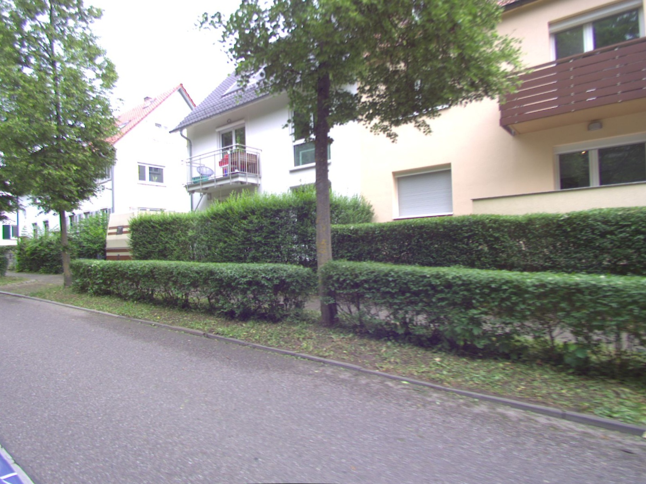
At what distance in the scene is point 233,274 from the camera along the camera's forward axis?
6792 mm

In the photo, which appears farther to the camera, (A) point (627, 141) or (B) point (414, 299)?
(A) point (627, 141)

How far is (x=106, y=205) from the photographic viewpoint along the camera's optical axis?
924 inches

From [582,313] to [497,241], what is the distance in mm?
3836

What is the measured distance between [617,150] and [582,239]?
6.32 meters

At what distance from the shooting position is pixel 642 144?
36.1 feet

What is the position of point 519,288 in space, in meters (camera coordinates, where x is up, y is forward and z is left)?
(-0.47, 4.34, -2.03)

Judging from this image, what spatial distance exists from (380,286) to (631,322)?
2.54 meters

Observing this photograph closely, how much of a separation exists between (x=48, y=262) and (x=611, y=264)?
24.5 m

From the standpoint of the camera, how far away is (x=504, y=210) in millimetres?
8590

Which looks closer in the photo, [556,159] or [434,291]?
[434,291]

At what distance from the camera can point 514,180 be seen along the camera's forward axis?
10.3 meters

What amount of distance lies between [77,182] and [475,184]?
11.5 meters

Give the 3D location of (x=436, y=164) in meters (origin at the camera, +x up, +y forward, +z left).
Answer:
(2.09, 11.44, -3.13)

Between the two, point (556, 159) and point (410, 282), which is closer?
point (410, 282)

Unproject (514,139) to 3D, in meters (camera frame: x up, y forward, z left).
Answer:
(2.46, 10.31, -4.71)

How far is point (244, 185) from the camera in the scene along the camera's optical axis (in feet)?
51.1

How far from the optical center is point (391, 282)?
5.25 m

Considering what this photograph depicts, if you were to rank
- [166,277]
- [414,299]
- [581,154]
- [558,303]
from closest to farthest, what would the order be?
1. [558,303]
2. [414,299]
3. [166,277]
4. [581,154]

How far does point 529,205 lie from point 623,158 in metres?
6.25

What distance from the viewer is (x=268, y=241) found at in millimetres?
11251

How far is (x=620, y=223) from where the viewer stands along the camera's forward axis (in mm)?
6627

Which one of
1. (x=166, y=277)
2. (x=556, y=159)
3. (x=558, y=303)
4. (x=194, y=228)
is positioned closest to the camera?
(x=558, y=303)
